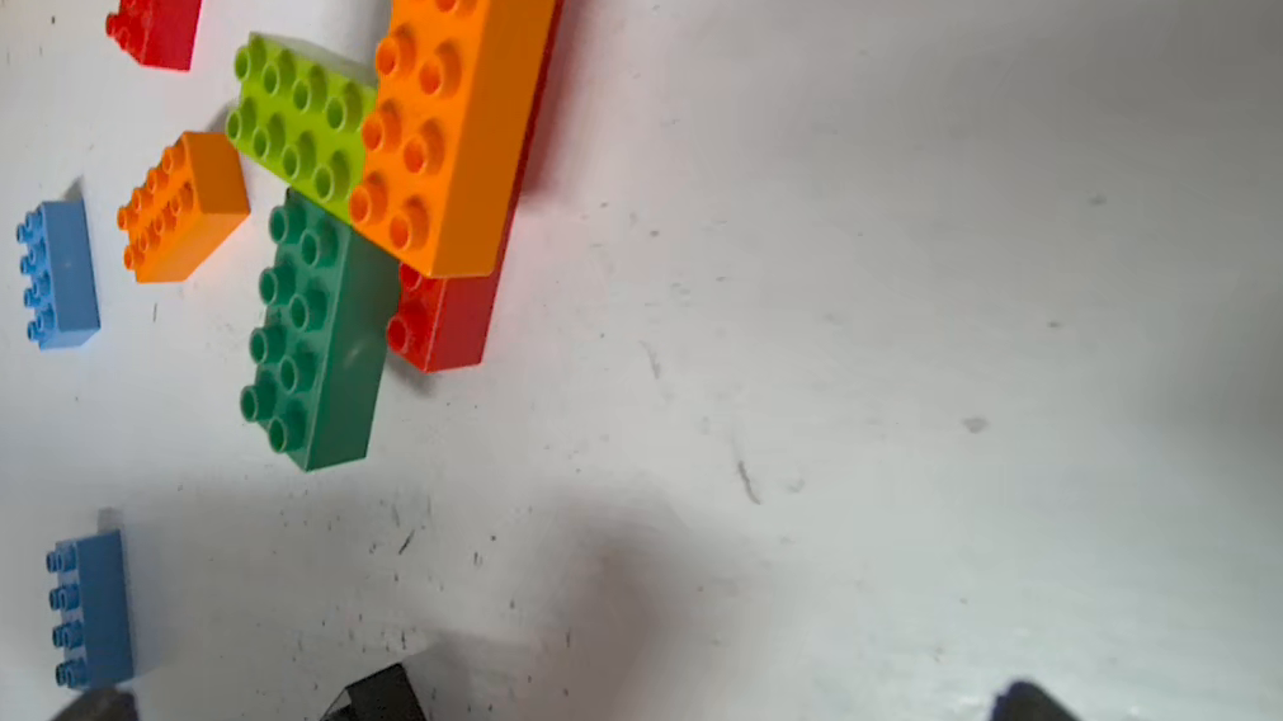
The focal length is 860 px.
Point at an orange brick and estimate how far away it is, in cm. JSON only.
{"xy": [471, 10], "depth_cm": 17.6}
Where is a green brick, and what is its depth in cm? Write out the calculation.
Location: (328, 286)
Opposite edges: (299, 468), (340, 221)
Apparent span = sqrt((340 - 299)^2 + (468 - 221)^2) = 250 px
Actual span: about 6.3 cm
Depth = focal length * actual span / apparent span = 860 * 6.3 / 250 = 21.7 cm
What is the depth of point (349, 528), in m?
0.277
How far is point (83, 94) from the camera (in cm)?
43.6
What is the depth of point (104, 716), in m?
0.089
